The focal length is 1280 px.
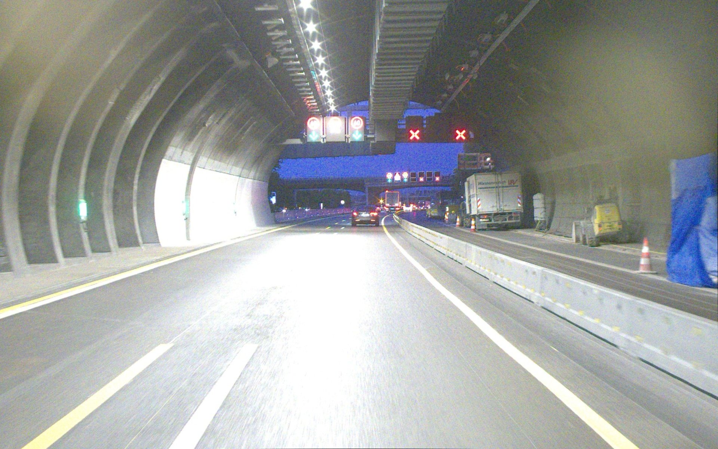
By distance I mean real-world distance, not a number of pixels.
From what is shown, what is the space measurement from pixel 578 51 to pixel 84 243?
61.7 ft

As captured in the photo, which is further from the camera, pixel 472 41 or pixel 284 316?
pixel 472 41

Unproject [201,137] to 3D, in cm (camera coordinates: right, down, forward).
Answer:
(-571, -300, 4726)

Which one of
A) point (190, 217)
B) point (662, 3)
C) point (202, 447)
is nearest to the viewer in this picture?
point (202, 447)

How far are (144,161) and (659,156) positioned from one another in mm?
17282

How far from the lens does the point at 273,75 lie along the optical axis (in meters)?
49.1

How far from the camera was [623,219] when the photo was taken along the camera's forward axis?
143 feet

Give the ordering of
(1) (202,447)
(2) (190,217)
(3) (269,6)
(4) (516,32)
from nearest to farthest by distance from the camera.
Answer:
(1) (202,447)
(3) (269,6)
(4) (516,32)
(2) (190,217)

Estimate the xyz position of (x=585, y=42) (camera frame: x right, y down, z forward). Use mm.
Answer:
(7248, -5570, 40593)

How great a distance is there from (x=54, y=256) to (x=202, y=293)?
338 inches

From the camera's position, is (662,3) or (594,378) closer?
(594,378)

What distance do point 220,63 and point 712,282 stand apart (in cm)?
2069

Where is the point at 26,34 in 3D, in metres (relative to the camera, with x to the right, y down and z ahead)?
(-5.57, -3.11, 21.64)

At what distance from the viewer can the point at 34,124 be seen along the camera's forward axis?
25212 mm

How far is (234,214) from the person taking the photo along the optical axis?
64182mm

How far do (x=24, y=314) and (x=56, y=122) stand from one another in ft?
39.8

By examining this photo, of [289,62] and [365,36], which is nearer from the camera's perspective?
[289,62]

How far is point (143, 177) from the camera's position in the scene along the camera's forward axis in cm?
3933

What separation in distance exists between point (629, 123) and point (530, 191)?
2569cm

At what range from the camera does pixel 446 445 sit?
8.06 metres

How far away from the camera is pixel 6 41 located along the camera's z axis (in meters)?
21.6

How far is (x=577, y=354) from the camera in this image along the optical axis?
1306 cm

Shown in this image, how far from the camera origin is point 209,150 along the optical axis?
50.8 m
